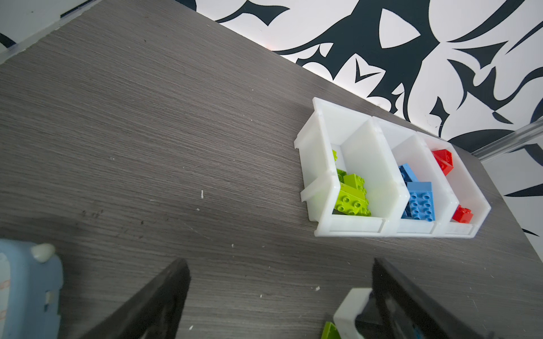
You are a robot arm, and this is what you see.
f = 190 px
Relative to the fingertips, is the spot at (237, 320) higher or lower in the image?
lower
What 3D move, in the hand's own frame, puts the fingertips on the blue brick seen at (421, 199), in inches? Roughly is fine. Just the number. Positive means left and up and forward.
-9, -4, 7
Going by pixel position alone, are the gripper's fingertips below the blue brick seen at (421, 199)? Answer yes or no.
yes
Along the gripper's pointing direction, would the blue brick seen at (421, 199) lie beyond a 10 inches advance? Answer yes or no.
no
